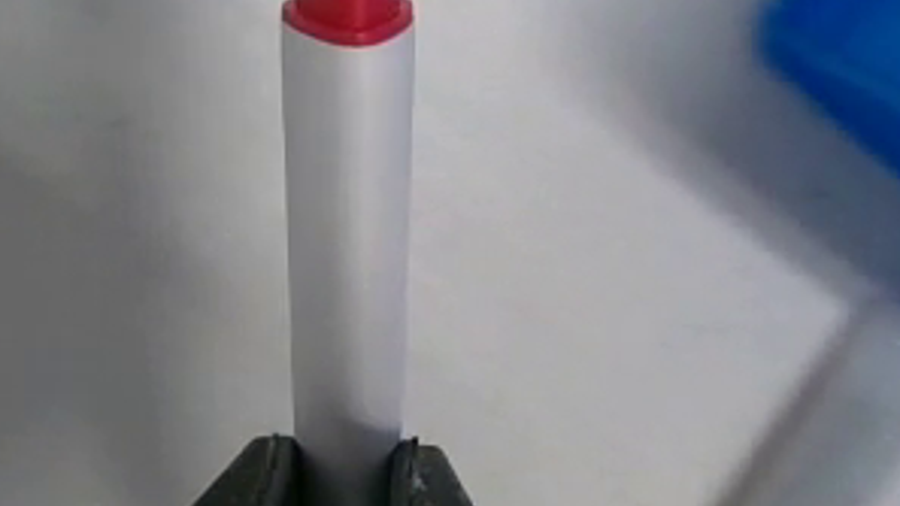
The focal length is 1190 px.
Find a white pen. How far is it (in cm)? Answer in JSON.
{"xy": [346, 19], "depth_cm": 10.8}
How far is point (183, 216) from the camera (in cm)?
20.3
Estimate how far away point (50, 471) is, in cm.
22.2
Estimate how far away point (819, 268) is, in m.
0.232
